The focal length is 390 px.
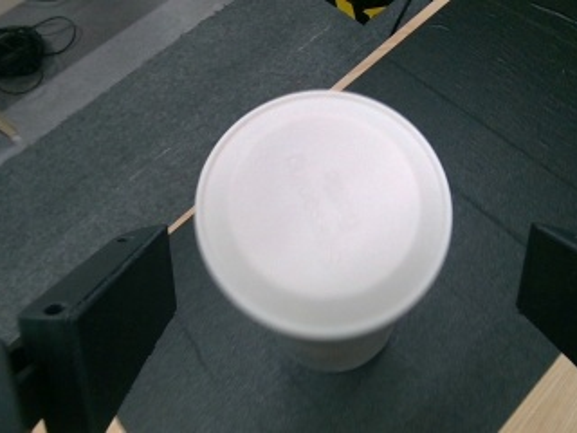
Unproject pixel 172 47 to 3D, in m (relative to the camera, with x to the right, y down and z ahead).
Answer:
(-0.446, -0.649, 1.519)

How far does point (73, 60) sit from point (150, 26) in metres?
0.331

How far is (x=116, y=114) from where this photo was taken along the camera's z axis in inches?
55.66

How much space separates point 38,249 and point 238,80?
0.856 meters

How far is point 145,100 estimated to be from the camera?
4.674 feet

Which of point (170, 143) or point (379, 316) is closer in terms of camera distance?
point (379, 316)

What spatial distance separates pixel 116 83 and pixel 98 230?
1.943 ft

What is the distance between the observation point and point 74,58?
1577 millimetres

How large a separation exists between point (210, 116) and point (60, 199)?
0.558 metres

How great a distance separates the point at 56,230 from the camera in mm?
1254

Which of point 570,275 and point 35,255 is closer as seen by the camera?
point 570,275

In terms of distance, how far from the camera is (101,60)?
5.064 ft

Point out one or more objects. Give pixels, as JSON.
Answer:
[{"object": "white lidded cup", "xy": [323, 211]}]

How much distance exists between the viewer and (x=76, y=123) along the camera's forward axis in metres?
1.424

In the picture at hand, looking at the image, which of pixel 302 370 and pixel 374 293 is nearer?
pixel 374 293

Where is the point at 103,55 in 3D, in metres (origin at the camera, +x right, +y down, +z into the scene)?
(-0.724, -0.633, 1.555)

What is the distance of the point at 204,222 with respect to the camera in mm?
90

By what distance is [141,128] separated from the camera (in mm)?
1371
